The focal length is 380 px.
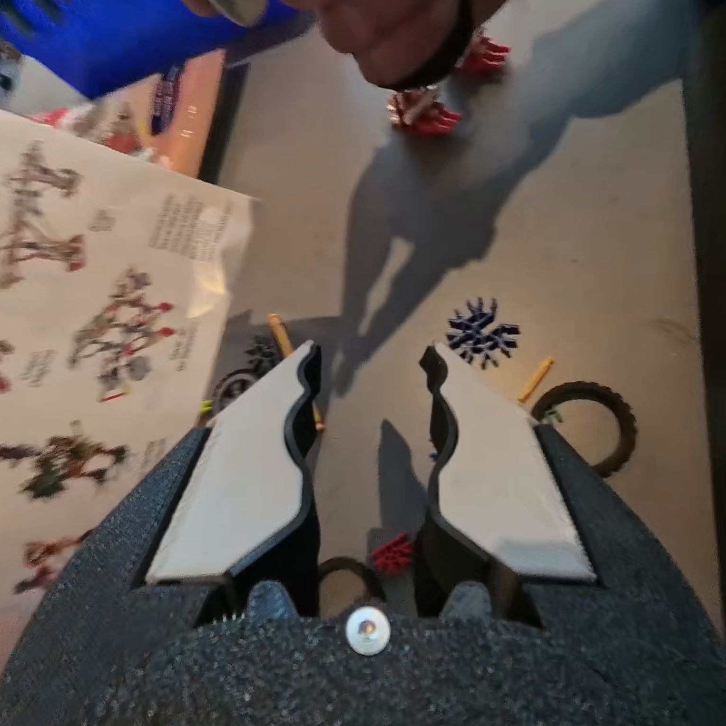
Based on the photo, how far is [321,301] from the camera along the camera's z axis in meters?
0.254

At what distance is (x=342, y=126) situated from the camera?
289 millimetres

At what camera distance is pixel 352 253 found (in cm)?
25.5

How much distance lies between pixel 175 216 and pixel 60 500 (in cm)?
11.7

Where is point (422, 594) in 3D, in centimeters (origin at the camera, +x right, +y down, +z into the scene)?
(3.0, 11.4, 18.0)

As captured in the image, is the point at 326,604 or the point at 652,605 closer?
the point at 652,605

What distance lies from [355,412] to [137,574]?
0.540 ft

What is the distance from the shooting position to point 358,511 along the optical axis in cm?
20.5

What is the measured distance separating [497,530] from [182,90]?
409mm

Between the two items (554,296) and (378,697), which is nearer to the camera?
(378,697)

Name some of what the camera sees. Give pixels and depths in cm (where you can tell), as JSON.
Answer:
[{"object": "black tyre ring", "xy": [625, 428]}, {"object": "dark blue snowflake connector", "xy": [483, 332], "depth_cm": 20.5}, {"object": "grey counter", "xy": [611, 235], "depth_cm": 19.7}]

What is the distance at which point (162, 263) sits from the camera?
0.529 ft

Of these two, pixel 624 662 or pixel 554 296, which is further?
pixel 554 296

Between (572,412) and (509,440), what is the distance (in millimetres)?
115

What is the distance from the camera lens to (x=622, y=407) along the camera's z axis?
16.6 cm

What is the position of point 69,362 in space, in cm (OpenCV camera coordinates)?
(-10.6, 0.1, 14.3)

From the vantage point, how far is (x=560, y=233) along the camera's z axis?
0.207 meters

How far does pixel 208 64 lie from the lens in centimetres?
33.0
